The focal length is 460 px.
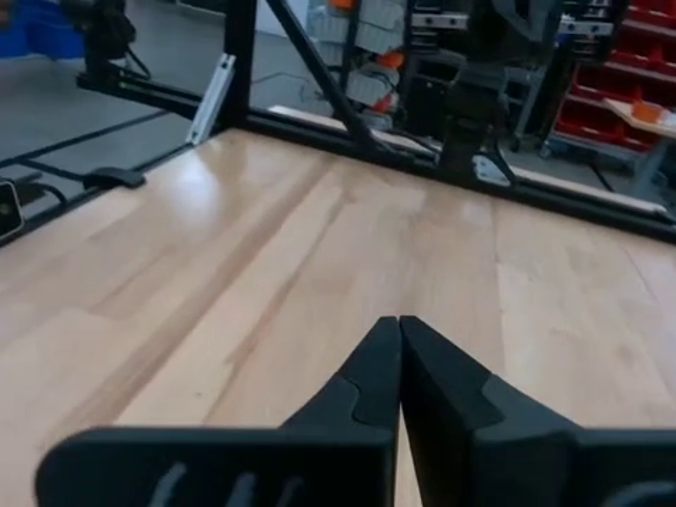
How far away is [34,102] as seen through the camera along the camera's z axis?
303.5cm

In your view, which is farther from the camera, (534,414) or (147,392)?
(147,392)

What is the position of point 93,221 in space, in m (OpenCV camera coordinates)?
(-0.228, -0.030, 0.429)

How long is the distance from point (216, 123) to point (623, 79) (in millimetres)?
3989

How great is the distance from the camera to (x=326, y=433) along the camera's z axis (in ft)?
0.117

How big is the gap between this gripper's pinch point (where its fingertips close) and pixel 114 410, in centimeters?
22.3

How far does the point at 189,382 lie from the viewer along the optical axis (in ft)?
0.956

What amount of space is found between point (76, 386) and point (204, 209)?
0.817 feet

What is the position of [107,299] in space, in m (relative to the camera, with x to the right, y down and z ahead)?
(-0.172, 0.034, 0.343)

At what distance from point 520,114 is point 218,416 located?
4300 mm

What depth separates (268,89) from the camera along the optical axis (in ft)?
13.510

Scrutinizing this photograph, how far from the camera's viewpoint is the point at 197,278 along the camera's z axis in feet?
1.264

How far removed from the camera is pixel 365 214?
0.547 metres

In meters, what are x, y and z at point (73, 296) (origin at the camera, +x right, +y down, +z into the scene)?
(-0.196, 0.032, 0.340)

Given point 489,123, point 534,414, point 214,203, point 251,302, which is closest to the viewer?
point 534,414

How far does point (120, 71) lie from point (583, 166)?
4041 mm

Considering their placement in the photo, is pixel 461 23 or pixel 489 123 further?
pixel 489 123

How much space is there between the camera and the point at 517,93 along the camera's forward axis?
3940mm

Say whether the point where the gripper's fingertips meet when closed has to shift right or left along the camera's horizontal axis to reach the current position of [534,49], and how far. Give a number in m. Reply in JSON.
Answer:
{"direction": "right", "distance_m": 0.154}

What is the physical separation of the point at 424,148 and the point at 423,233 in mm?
258

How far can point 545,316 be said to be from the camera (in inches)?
16.77

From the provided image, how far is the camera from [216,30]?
17.808 ft

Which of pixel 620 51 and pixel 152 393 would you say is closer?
pixel 152 393

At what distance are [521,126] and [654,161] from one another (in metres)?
1.694

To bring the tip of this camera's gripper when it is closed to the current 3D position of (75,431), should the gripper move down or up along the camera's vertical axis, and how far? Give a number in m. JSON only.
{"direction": "down", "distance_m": 0.078}

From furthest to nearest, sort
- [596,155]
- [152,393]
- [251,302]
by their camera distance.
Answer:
[596,155]
[251,302]
[152,393]

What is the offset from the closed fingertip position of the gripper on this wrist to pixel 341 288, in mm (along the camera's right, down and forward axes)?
(-10, 12, 301)
